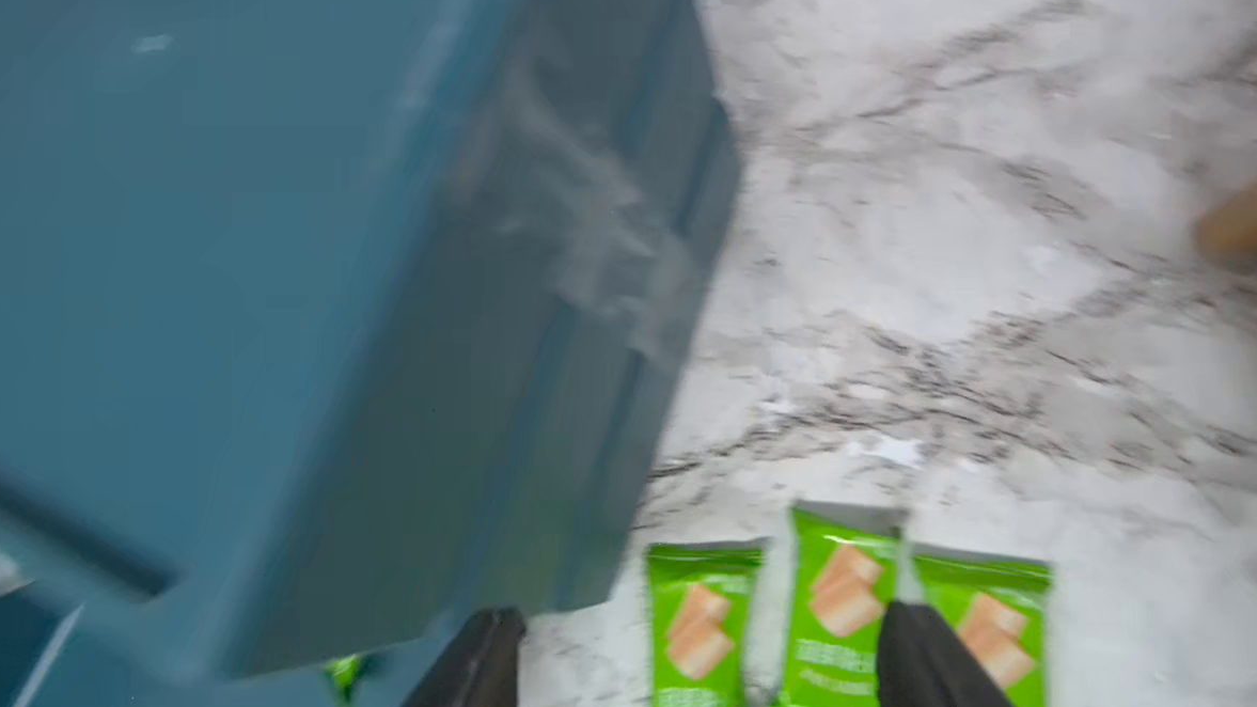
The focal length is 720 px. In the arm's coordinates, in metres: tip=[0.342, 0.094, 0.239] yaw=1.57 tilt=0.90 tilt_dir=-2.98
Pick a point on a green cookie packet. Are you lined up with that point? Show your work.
Green cookie packet: at (701, 579)
Spot straight below the gripper: (792, 616)
Gap right in the image ~ -0.038 m
Gap up in the image ~ 0.013 m
Image right, in the arm's axes = (cos(yaw), sin(yaw)) = (cos(1.57), sin(1.57)) = (0.001, 1.000)
Image up, in the arm's axes = (-sin(yaw), cos(yaw)) = (-1.000, 0.001)
Move = gap right * image right + gap up * image up = -0.038 * (0.001, 1.000) + 0.013 * (-1.000, 0.001) = (-0.013, -0.038) m
New position = tip + move = (0.342, 0.094) + (-0.013, -0.038) = (0.329, 0.056) m
Length of the move = sqrt((-0.013)**2 + (-0.038)**2) = 0.040 m
Lined up (within 0.02 m)? 0.040 >= 0.02, so no
